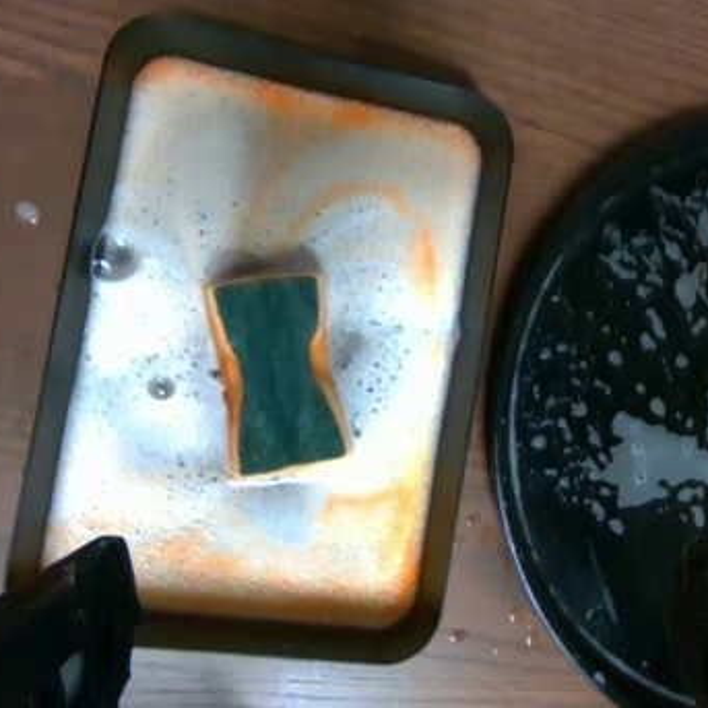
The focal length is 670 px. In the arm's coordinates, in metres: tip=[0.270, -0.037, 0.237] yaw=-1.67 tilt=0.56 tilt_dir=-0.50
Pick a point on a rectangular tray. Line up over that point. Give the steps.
Rectangular tray: pixel (488, 275)
Where the gripper would land: (288, 435)
Offset right in the image ≈ 0.102 m
Offset up in the image ≈ 0.079 m
Image right, in the arm's axes = (cos(yaw), sin(yaw)) = (cos(-1.67), sin(-1.67)) = (-0.099, -0.995)
Image up, in the arm's axes = (-sin(yaw), cos(yaw)) = (0.995, -0.099)
Move = offset right * image right + offset up * image up = 0.102 * (-0.099, -0.995) + 0.079 * (0.995, -0.099) = (0.069, -0.109) m
Goal = tip + move = (0.270, -0.037) + (0.069, -0.109) = (0.339, -0.146) m
Length of the move = sqrt(0.069^2 + (-0.109)^2) = 0.129 m
Lined up before the move (within 0.02 m)? 0.129 >= 0.02, so no
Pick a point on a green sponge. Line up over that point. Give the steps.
Green sponge: pixel (279, 372)
Where the gripper would land: (288, 435)
Offset right in the image ≈ -0.005 m
Offset up in the image ≈ 0.029 m
Image right, in the arm's axes = (cos(yaw), sin(yaw)) = (cos(-1.67), sin(-1.67)) = (-0.099, -0.995)
Image up, in the arm's axes = (-sin(yaw), cos(yaw)) = (0.995, -0.099)
Move = offset right * image right + offset up * image up = -0.005 * (-0.099, -0.995) + 0.029 * (0.995, -0.099) = (0.029, 0.002) m
Goal = tip + move = (0.270, -0.037) + (0.029, 0.002) = (0.299, -0.035) m
Length of the move = sqrt(0.029^2 + 0.002^2) = 0.029 m
Lined up before the move (within 0.02 m)? 0.029 >= 0.02, so no
